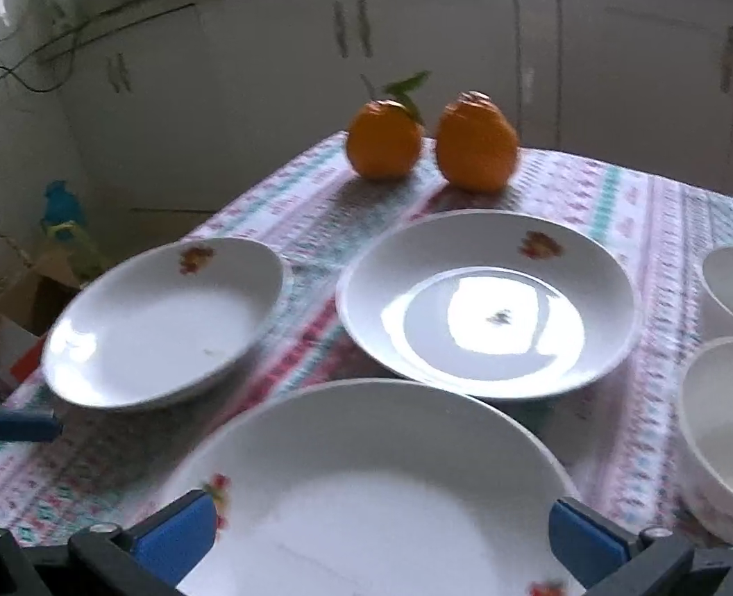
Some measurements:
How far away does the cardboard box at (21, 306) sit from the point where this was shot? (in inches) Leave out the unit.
38.1
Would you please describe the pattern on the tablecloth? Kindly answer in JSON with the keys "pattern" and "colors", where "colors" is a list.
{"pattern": "striped bands with small decorative motifs", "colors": ["white", "red", "pink", "teal", "purple"]}
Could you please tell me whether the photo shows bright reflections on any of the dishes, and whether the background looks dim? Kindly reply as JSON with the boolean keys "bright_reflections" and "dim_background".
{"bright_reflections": true, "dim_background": true}
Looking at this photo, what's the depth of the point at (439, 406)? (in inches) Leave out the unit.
9.3
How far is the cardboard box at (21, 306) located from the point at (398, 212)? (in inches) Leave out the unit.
37.2
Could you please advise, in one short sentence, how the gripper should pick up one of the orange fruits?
Please grip it gently around its sides so that the fruit isn't squashed or bruised.
